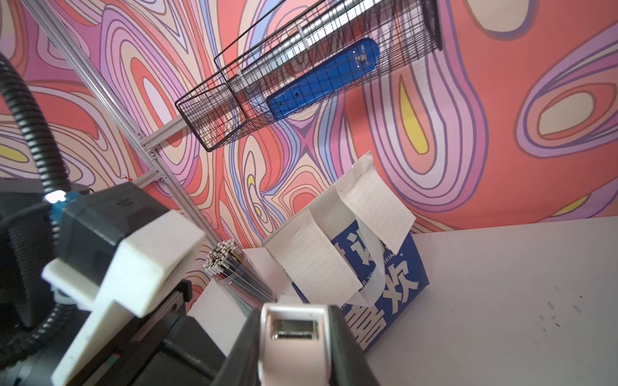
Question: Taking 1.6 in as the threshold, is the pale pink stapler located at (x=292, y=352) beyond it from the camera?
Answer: yes

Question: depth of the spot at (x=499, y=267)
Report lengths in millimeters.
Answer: 404 mm

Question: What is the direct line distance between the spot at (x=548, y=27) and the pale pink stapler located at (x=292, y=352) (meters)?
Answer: 0.494 m

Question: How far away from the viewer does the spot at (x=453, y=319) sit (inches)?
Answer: 14.5 in

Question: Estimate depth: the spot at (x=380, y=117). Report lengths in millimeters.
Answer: 460 mm

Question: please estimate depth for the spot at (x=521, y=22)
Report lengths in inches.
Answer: 13.0 in

